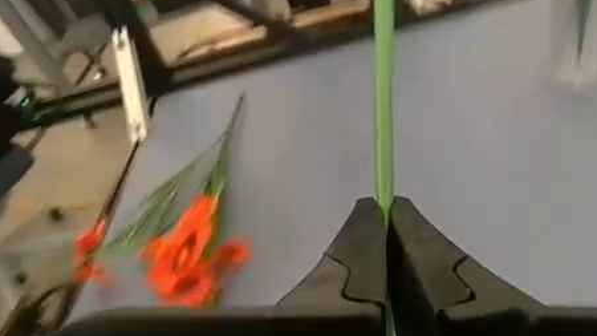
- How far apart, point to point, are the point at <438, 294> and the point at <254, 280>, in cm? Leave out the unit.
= 30.6
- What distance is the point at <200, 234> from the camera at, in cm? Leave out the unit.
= 33.4
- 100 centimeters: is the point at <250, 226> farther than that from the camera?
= No
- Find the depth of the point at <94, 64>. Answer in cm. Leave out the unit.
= 286.5
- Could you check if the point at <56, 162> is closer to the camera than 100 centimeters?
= No
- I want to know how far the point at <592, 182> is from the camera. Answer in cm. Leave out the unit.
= 31.9
